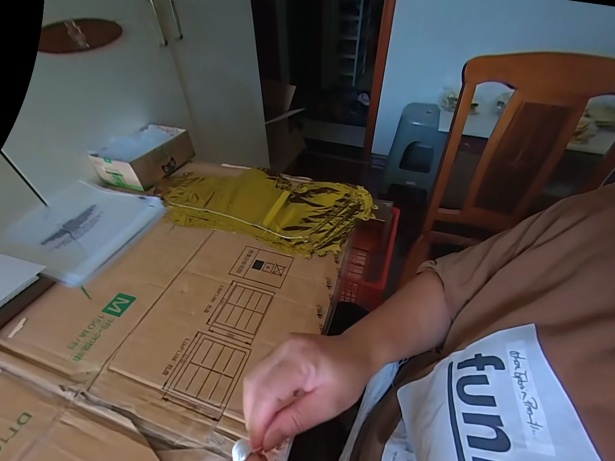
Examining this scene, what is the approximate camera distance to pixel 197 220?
0.536 m

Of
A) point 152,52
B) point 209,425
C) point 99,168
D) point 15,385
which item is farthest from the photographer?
point 152,52

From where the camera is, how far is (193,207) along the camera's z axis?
56.9 cm

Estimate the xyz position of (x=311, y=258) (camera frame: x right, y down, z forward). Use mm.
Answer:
(6, 48, 464)

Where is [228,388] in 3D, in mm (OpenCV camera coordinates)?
(-93, 187, 322)

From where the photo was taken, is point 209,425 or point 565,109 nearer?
point 209,425

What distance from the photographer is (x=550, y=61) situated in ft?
2.664

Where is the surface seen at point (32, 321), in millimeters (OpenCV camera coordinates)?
(-392, 130, 387)

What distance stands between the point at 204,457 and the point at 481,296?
0.321 metres

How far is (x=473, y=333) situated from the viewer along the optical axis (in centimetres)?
26.9

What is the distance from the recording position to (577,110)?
802mm

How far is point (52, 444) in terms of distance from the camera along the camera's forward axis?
0.283 metres

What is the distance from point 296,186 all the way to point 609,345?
0.538 m

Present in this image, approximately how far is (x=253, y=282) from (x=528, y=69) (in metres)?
1.014

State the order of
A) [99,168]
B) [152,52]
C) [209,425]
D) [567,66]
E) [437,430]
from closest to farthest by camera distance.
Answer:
1. [437,430]
2. [209,425]
3. [99,168]
4. [152,52]
5. [567,66]

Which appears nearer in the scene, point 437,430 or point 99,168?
point 437,430

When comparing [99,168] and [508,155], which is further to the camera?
[508,155]

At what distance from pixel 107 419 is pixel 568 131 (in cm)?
124.5

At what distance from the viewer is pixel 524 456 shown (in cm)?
17.3

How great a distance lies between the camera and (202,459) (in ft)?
0.903

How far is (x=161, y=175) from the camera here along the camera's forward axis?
2.134ft

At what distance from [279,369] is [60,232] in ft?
1.821

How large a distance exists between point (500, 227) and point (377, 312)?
93.1 cm
